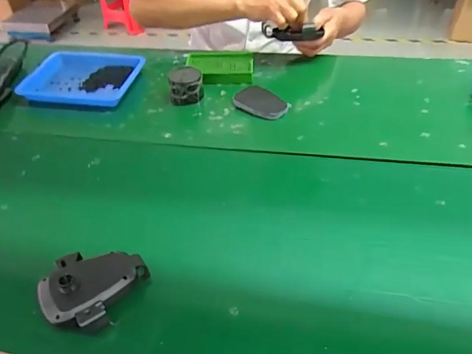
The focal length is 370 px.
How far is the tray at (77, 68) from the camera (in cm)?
79.7
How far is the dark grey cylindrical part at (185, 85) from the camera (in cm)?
71.3
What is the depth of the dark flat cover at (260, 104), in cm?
68.6
